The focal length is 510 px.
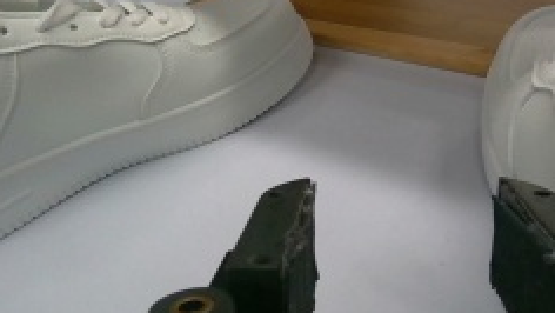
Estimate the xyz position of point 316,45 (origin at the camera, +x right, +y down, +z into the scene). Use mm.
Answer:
(32, -85, 402)

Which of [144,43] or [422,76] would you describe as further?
[422,76]

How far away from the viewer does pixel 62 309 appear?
0.255 m

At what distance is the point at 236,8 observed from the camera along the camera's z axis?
0.335 meters

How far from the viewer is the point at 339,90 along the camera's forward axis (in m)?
0.345

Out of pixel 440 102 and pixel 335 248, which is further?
pixel 440 102

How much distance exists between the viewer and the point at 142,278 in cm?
25.8

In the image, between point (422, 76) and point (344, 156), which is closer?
point (344, 156)

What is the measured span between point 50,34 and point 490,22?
28.1cm

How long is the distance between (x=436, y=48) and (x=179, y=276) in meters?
0.222

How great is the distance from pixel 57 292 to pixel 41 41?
0.408ft

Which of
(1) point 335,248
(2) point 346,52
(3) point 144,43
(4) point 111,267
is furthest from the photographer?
(2) point 346,52

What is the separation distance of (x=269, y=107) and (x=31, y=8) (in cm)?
14.1

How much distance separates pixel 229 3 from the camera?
1.116ft

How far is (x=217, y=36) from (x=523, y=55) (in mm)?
176

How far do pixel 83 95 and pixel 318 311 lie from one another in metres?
0.173

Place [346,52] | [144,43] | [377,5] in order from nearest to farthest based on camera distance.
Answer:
[144,43]
[346,52]
[377,5]

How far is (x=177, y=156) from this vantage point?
13.01 inches

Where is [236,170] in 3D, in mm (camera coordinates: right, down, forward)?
(-22, 9, 305)

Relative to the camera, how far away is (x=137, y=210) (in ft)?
0.982

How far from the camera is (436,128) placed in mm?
289

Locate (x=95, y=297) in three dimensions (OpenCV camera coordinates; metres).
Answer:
(-0.085, 0.068, 0.256)

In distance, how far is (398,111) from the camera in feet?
1.018
